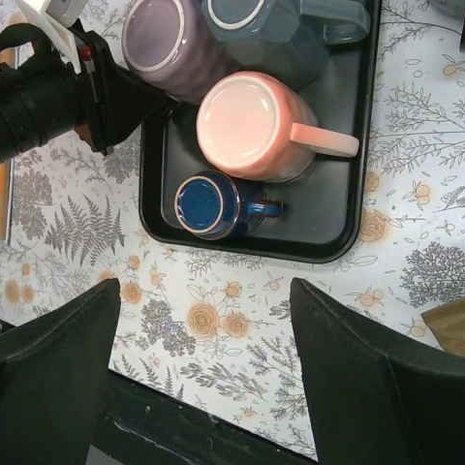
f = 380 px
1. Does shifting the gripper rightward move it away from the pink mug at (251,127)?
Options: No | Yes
No
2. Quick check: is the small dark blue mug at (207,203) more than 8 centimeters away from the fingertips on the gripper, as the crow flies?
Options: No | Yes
Yes
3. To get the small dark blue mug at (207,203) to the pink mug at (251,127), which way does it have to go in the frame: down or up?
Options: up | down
up
